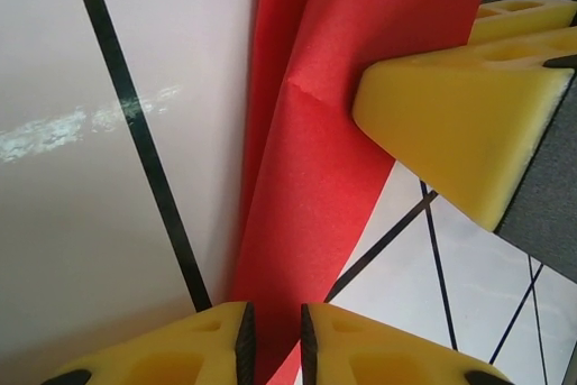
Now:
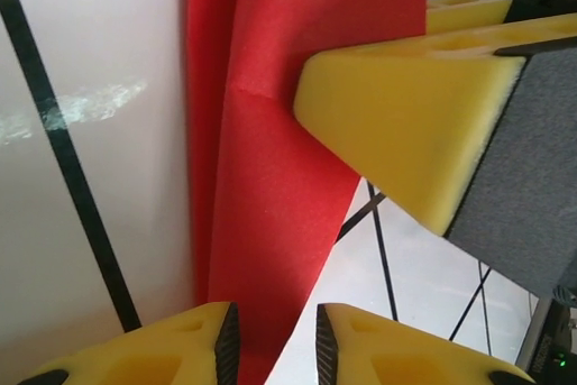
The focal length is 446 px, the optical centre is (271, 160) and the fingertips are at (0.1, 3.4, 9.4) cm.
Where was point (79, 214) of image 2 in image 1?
[160, 213]
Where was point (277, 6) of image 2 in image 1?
[344, 16]
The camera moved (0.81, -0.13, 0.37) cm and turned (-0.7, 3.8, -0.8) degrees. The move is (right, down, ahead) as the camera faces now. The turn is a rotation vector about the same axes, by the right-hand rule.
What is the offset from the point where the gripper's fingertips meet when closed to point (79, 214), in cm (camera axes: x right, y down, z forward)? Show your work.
Same point in image 1: (160, 213)
Lens distortion: small
Corrected for the turn = (160, 213) rotated by (0.7, -3.8, 0.8) degrees = (127, 207)
Shift in x = 127 − 79 = 48 px
Pixels from centre = 127 − 271 = -144 px
Depth = (focal length × move right − pixels from centre × move ahead) / shift = (446 × 0.81 − (-144) × 0.37) / 48 = (361.26 − (-53.28)) / 48 = 414.54 / 48 = 8.6 cm
Right of the camera = (x − centre x) × depth / focal length = (79 − 271) × 8.6 / 446 = -3.7 cm
Down from the camera = (y − centre y) × depth / focal length = (214 − 160) × 8.6 / 446 = 1.0 cm
Offset = (right, down, depth) − fingertips = (-3.7, 1.0, 8.6) − (0.1, 3.4, 9.4) = (-3.8, -2.4, -0.8) cm
Between the fingers? no
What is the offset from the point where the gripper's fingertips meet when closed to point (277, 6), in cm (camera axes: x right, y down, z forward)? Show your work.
Same point in image 1: (344, 16)
Lens distortion: small
Corrected for the turn = (344, 16) rotated by (0.7, -3.8, 0.8) degrees = (316, 12)
Shift in x = 316 − 277 = 39 px
Pixels from centre = 316 − 271 = 45 px
Depth = (focal length × move right − pixels from centre × move ahead) / shift = (446 × 0.81 − 45 × 0.37) / 39 = (361.26 − 16.65) / 39 = 344.61 / 39 = 8.8 cm
Right of the camera = (x − centre x) × depth / focal length = (277 − 271) × 8.8 / 446 = 0.1 cm
Down from the camera = (y − centre y) × depth / focal length = (6 − 160) × 8.8 / 446 = -3.0 cm
Offset = (right, down, depth) − fingertips = (0.1, -3.0, 8.8) − (0.1, 3.4, 9.4) = (0.0, -6.4, -0.6) cm
Between the fingers? no
